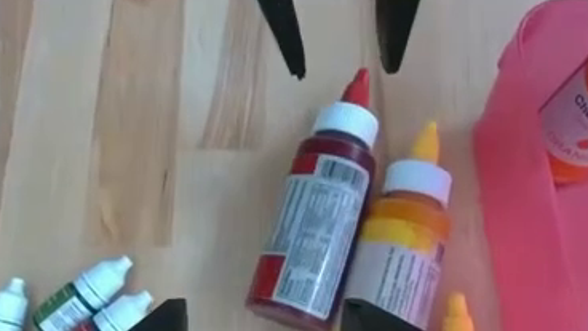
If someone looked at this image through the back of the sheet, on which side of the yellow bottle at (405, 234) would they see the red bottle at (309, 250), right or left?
right

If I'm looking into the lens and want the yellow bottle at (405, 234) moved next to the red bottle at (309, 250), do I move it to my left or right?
right

